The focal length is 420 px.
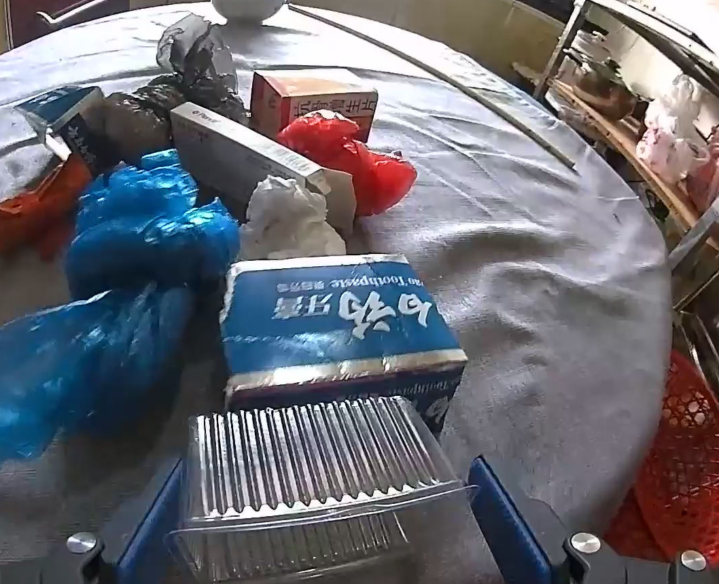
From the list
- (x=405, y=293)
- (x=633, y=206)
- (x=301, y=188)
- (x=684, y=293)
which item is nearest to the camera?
(x=405, y=293)

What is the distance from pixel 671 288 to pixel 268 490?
403 mm

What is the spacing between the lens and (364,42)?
0.54 metres

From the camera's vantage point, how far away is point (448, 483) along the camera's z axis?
10.3cm

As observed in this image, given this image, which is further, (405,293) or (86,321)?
(405,293)

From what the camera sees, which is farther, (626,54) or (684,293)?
(626,54)

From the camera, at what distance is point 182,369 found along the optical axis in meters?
0.16

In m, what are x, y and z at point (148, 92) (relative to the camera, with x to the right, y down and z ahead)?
(-0.125, -0.128, 0.213)

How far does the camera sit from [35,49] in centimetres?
37.3

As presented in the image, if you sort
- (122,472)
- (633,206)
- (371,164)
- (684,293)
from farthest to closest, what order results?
1. (684,293)
2. (633,206)
3. (371,164)
4. (122,472)

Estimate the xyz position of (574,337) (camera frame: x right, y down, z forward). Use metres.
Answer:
(0.135, 0.025, 0.236)

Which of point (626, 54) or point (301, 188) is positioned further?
point (626, 54)

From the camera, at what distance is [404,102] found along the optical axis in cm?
39.6

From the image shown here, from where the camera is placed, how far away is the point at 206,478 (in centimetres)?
9.5

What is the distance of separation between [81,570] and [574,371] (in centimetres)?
24.4

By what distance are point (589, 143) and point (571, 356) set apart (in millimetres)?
1132

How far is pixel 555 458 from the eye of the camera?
0.18 m

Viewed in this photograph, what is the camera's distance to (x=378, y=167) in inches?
8.54

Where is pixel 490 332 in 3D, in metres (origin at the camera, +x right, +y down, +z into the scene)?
(0.070, 0.020, 0.215)

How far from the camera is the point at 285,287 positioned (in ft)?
0.50

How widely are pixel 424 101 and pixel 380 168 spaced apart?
24.8 cm

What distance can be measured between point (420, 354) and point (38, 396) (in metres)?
0.13

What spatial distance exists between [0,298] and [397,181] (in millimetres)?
217
